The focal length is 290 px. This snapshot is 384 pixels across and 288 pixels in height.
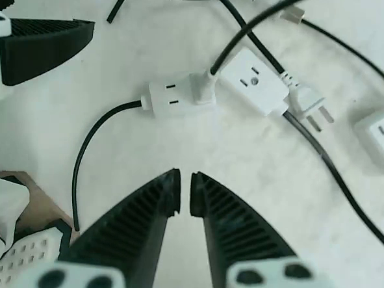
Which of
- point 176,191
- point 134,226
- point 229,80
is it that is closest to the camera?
point 134,226

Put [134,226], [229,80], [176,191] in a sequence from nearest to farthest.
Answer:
[134,226], [176,191], [229,80]

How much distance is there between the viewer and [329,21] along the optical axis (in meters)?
0.224

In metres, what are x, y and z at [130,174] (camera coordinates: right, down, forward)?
(-0.048, 0.024, 0.231)

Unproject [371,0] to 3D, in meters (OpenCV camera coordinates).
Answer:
(0.139, -0.110, 0.222)

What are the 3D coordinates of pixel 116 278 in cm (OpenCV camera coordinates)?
(-1.9, 3.3, 7.3)

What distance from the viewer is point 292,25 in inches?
8.88

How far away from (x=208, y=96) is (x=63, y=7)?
13.5 centimetres

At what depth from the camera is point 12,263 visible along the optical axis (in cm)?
20.5

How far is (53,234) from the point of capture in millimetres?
215

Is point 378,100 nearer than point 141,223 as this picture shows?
No

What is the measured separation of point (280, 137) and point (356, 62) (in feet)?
0.269

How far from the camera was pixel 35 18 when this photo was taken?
0.237m

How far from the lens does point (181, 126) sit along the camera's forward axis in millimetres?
229

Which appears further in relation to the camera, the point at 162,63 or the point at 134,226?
the point at 162,63

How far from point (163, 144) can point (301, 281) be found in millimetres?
168

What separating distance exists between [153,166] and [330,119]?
14.2 centimetres

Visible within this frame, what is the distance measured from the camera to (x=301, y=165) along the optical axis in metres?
0.223

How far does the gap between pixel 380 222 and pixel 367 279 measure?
4.5 centimetres

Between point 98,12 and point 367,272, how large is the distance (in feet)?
0.946

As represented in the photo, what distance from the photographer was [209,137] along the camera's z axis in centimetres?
22.7

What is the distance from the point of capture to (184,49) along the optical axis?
0.753 feet

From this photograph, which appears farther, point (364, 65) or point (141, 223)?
point (364, 65)
